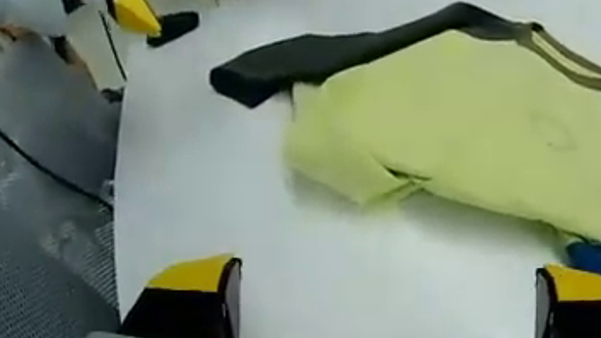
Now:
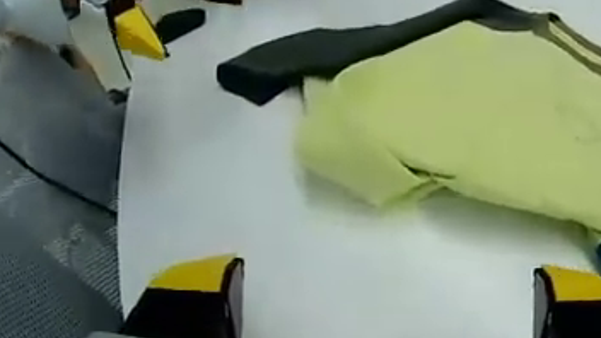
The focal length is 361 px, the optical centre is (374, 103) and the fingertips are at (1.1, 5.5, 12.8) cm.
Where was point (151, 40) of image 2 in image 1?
[148, 19]
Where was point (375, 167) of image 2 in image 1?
[359, 169]
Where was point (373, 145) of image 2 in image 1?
[357, 150]
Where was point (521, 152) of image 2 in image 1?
[496, 157]
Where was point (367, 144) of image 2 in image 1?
[352, 149]
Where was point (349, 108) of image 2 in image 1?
[335, 114]
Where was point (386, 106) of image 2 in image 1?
[371, 112]
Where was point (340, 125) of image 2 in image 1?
[327, 130]
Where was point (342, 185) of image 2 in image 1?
[327, 185]
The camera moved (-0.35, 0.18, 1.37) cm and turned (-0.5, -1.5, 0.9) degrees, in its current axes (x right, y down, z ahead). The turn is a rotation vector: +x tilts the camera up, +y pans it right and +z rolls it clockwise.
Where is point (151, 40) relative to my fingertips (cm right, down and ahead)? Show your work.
In image 1: (148, 19)
Lens distortion: too large to triangulate
Estimated depth: about 20.4 cm
Right of the camera: about -14.9 cm
Down from the camera: about -4.2 cm
From the fingertips = (right, down, depth) - fingertips = (-14.9, -4.2, 20.4) - (1.1, 5.5, 12.8) = (-16.0, -9.7, 7.6) cm
Would the fingertips close on that exact spot? no
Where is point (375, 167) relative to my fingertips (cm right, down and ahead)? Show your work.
In image 1: (359, 169)
Lens distortion: small
With the camera's turn undone = (359, 169) rotated by (0.5, 1.5, -0.9) degrees = (369, 166)
Disparity in x = 369 - 375 = -6 px, too small to triangulate
Estimated depth: about 19.6 cm
Right of the camera = (x - centre x) * depth / focal length = (375 - 374) * 19.6 / 361 = 0.1 cm
Down from the camera = (y - centre y) * depth / focal length = (167 - 103) * 19.6 / 361 = 3.5 cm
From the fingertips = (right, down, depth) - fingertips = (0.1, 3.5, 19.6) - (1.1, 5.5, 12.8) = (-1.0, -2.0, 6.8) cm
Would the fingertips close on that exact spot? no
